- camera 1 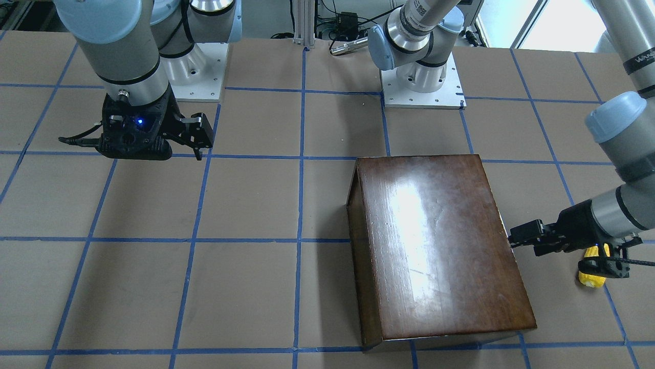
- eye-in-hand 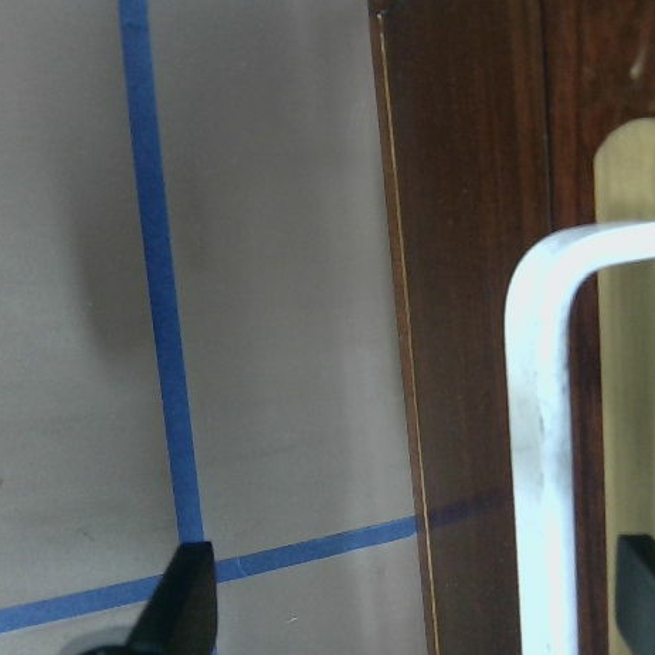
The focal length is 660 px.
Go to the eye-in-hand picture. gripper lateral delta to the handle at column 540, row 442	2.5 cm to the right
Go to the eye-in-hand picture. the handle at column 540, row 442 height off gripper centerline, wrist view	3.4 cm up
